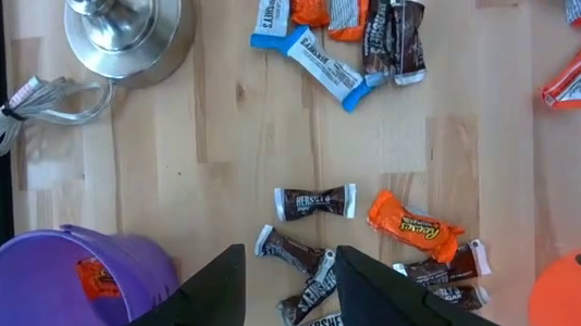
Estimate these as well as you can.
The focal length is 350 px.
**Question:** How much further along its pointing direction must the tool tip go to reach the level of the dark brown milk-chocolate wrapper @ <298, 202>, in cm?
**Answer:** 21.1 cm forward.

**Question:** how far forward must the claw go to be level with the dark brown candy bar @ <276, 245>
(in cm)
**Answer:** Roughly 20.3 cm ahead of the tips.

**Question:** am i left of the dark brown milk-chocolate wrapper @ <298, 202>
**Answer:** yes

